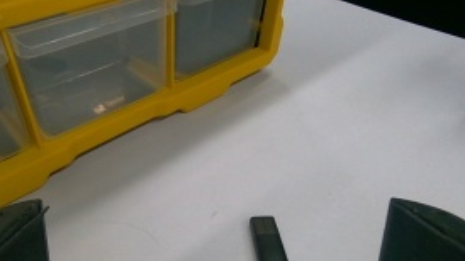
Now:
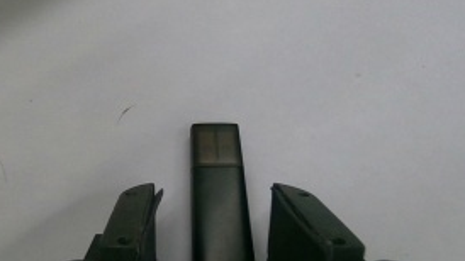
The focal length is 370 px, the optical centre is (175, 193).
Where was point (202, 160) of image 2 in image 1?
[259, 232]
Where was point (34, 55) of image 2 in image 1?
[163, 188]
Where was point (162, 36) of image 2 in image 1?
[226, 178]
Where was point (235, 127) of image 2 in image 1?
[272, 218]
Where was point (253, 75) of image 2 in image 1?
[276, 195]
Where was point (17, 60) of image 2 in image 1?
[154, 191]
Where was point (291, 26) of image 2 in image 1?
[292, 172]
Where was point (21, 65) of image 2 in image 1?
[157, 193]
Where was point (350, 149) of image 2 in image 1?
[333, 228]
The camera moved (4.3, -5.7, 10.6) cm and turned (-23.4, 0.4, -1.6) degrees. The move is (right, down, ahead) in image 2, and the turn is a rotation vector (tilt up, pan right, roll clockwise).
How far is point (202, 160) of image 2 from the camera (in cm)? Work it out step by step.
Match in image 1: (259, 232)
Lens distortion: small
With the camera's turn undone = (259, 232) rotated by (23.4, -0.4, 1.6) degrees = (261, 80)
Parallax in y = 80 - 160 = -80 px
Pixels from centre = 80 - 193 = -113 px
Depth = (focal length × move down - pixels from centre × move ahead) / parallax = (370 × (-5.7) - (-113) × 10.6) / (-80) = (-2109 - (-1197.8)) / (-80) = -911.2 / (-80) = 11.4 cm
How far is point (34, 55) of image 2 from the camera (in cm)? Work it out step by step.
Match in image 1: (163, 188)
Lens distortion: small
With the camera's turn undone = (163, 188) rotated by (23.4, -0.4, 1.6) degrees = (162, 26)
Parallax in x = 162 - 34 = 128 px
Pixels from centre = 162 - 175 = -13 px
Depth = (focal length × move right - pixels from centre × move ahead) / parallax = (370 × 4.3 - (-13) × 10.6) / 128 = (1591 - (-137.8)) / 128 = 1728.8 / 128 = 13.5 cm
